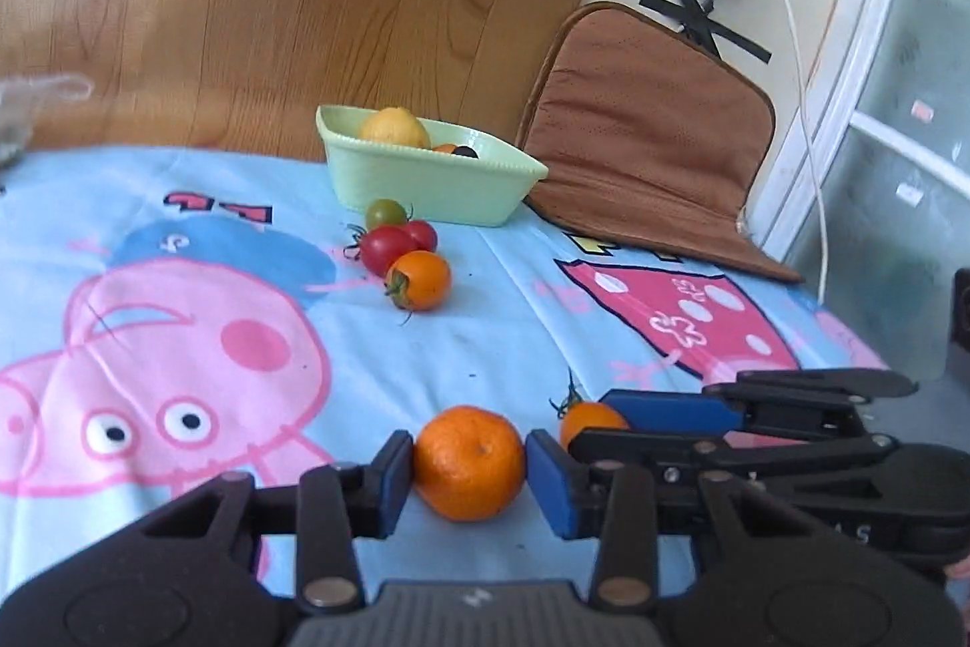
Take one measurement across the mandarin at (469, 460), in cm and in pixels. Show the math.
Real size ≈ 3.6 cm
Opposite edges: (469, 406), (469, 522)
Size in pixels = 522 - 406 = 116 px
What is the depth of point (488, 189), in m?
0.34
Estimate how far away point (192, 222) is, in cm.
25.8
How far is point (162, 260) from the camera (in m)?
0.22
